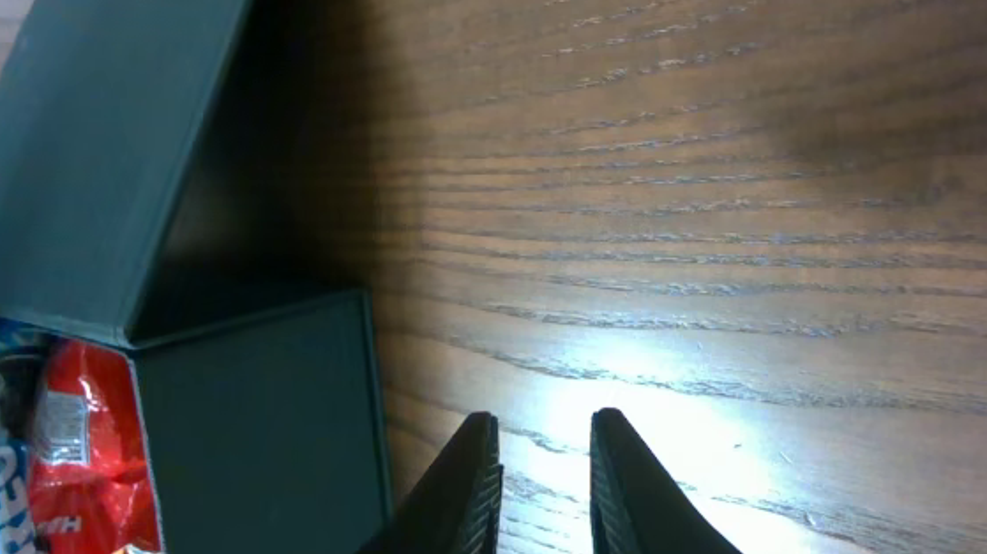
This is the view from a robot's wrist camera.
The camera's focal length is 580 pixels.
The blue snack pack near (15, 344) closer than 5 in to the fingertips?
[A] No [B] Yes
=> [A]
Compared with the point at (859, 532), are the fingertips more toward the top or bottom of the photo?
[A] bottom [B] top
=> [B]
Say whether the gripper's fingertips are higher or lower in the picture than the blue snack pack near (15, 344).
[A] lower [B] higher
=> [A]
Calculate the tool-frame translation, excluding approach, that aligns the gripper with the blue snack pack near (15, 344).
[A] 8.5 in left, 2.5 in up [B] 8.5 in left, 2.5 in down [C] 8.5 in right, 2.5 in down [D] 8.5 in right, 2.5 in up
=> [B]
